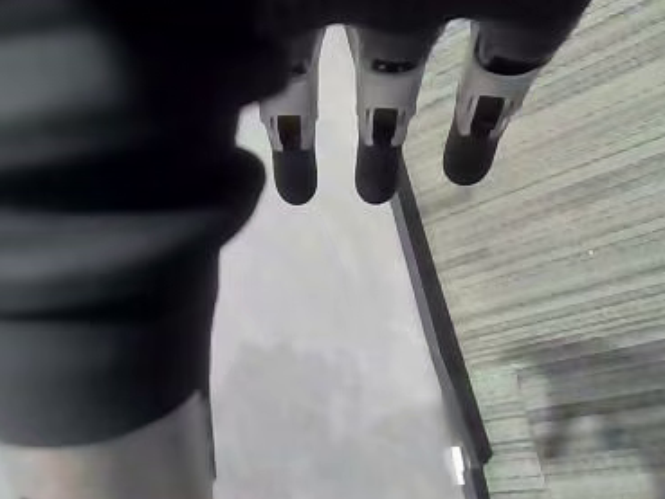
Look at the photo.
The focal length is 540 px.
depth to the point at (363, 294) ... 57.1cm
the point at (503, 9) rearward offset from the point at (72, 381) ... 2.7cm
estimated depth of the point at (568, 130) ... 65.5cm
